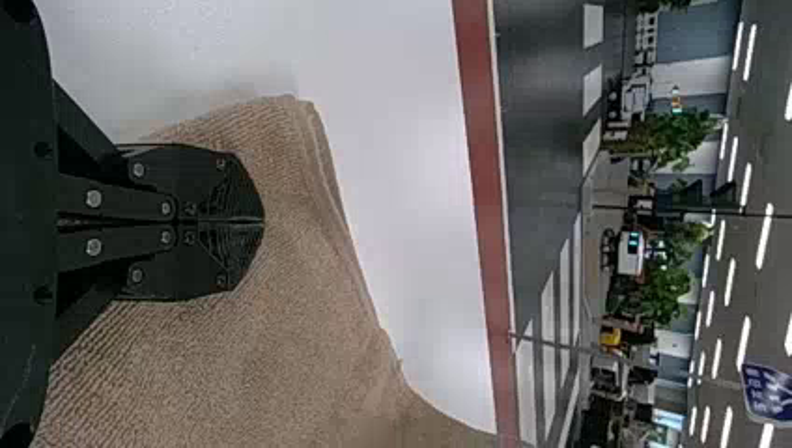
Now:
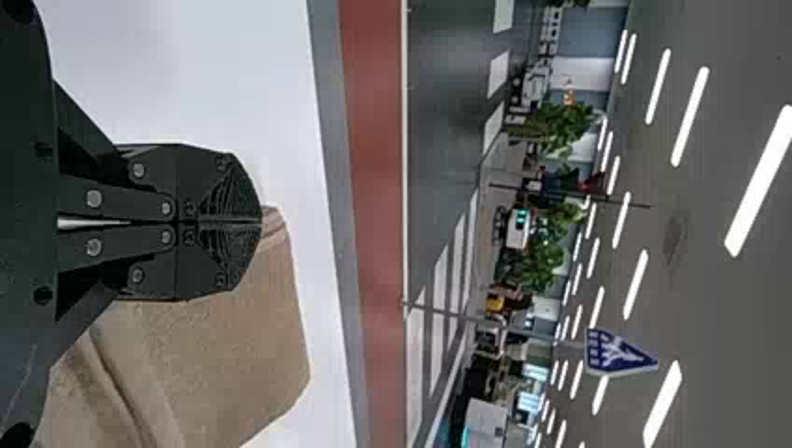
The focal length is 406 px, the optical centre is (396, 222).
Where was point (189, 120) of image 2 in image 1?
[364, 97]
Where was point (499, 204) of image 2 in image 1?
[606, 227]
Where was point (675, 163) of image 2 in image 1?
out of view
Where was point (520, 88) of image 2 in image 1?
[617, 102]
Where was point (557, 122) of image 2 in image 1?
[666, 132]
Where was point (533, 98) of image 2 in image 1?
[634, 110]
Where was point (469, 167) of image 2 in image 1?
[569, 189]
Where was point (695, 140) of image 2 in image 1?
out of view
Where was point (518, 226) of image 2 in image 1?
[630, 250]
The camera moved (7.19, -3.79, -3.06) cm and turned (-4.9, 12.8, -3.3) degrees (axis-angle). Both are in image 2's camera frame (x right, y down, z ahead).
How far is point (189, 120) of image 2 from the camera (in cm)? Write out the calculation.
Match in image 1: (364, 97)
Lens distortion: small
With the camera's turn undone = (364, 97) rotated by (4.9, -12.8, 3.3) degrees = (276, 47)
Disparity in x = 276 − 189 = 87 px
Pixels from centre = 276 − 396 = -120 px
Depth = (focal length × move right − pixels from centre × move ahead) / disparity = (406 × 7.19 − (-120) × (-3.06)) / 87 = (2919.14 − 367.2) / 87 = 2551.94 / 87 = 29.3 cm
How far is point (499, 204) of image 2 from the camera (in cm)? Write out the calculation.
Match in image 1: (606, 227)
Lens distortion: small
With the camera's turn undone = (606, 227) rotated by (4.9, -12.8, 3.3) degrees = (502, 202)
Disparity in x = 502 − 499 = 3 px, too small to triangulate
Estimated depth ≈ 865.6 cm
